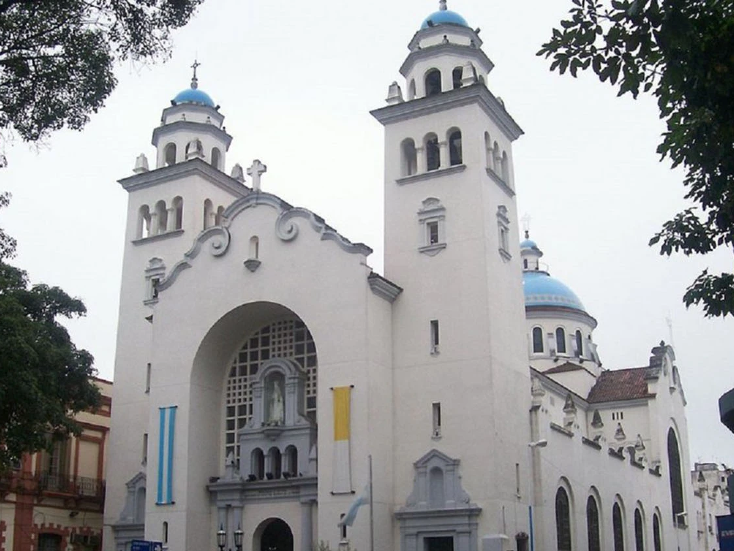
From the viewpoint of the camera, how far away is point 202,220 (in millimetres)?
41596

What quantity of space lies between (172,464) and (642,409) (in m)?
27.0

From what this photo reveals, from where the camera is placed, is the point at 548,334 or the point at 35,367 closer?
the point at 35,367

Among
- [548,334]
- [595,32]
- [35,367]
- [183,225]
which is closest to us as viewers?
[595,32]

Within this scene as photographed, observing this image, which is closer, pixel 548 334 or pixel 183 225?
pixel 183 225

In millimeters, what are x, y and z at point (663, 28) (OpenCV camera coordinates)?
(3056, -2541, 10280)

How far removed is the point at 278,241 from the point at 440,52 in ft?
30.3

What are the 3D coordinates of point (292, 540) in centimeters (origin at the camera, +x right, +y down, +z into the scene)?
(-255, 905, 3416)

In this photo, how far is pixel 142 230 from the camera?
42.6 meters

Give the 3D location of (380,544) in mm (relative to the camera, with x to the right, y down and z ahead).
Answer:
(410, 8417, 31312)

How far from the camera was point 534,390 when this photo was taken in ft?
117

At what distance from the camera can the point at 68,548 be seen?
39.2 m

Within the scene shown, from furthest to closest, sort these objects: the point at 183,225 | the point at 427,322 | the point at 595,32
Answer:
the point at 183,225, the point at 427,322, the point at 595,32

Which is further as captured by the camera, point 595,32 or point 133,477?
point 133,477

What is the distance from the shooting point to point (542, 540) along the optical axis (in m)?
33.4

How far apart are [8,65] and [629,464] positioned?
3895 centimetres

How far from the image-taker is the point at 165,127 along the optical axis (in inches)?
1693

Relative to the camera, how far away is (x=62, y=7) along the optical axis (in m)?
14.6

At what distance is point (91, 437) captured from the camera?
138ft

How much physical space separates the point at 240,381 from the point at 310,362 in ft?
10.2

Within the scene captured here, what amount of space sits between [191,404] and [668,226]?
2404 cm

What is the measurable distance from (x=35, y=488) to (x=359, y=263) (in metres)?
15.4

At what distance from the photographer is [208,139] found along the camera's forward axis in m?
43.1
